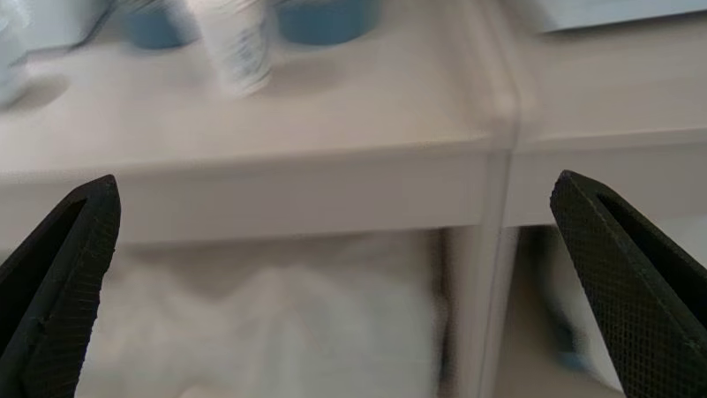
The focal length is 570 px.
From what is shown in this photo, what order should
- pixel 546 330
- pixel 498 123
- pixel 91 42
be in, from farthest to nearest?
pixel 546 330 → pixel 91 42 → pixel 498 123

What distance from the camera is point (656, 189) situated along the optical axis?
1.678 ft

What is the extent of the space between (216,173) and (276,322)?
335 mm

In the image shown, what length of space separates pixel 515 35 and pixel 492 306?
276 millimetres

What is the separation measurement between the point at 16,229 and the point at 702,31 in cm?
67.9

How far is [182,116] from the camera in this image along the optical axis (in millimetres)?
542

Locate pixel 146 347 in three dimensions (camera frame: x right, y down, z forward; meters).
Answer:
(-0.303, 0.217, 0.815)

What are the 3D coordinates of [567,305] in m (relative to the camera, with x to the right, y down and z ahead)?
(0.294, 0.149, 0.832)

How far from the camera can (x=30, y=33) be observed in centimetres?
66.9

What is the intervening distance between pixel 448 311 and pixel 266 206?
0.384 meters

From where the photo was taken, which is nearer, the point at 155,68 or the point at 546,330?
the point at 155,68

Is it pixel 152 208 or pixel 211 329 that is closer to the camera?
pixel 152 208

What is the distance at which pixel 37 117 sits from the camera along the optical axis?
570mm

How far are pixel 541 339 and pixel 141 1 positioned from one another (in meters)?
0.726

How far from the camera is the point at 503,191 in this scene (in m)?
0.520

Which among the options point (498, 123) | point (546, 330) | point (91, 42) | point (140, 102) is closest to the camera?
point (498, 123)

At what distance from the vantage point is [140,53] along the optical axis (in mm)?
660

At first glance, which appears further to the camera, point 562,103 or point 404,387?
point 404,387

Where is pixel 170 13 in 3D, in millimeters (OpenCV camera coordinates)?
(-205, -207, 635)

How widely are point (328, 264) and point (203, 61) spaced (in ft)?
1.010

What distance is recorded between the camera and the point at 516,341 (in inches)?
35.19

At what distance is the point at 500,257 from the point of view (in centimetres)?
56.9

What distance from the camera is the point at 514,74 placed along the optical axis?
0.491 metres
